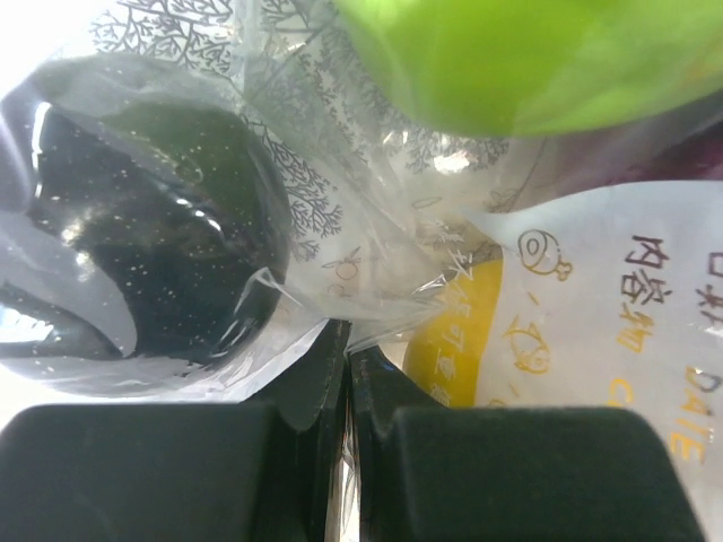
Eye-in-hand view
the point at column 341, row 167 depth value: 12.1 centimeters
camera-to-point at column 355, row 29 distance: 10.0 centimeters
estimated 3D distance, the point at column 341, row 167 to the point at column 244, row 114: 2.9 centimeters
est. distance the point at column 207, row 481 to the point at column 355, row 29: 10.0 centimeters
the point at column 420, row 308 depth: 13.3 centimeters
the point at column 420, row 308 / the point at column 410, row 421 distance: 10.1 centimeters
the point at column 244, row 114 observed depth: 11.2 centimeters
